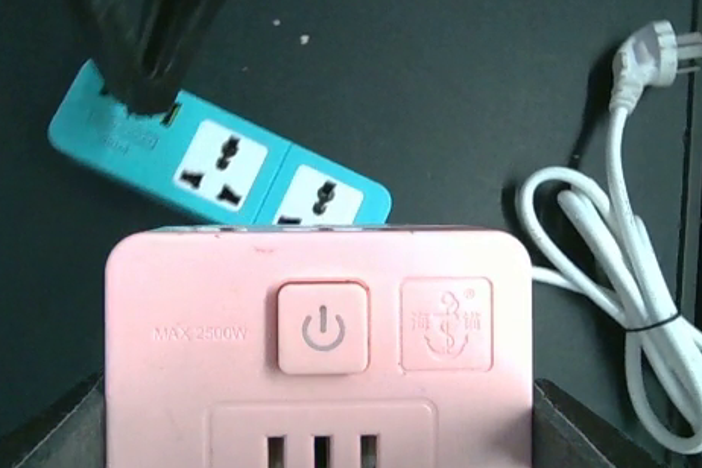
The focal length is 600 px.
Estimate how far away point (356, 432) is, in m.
0.082
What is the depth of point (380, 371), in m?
0.083
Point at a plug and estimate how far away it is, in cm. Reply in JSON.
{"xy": [657, 55], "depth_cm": 32.3}
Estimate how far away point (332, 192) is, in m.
0.280
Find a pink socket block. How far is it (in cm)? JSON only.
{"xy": [319, 391], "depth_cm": 8.3}
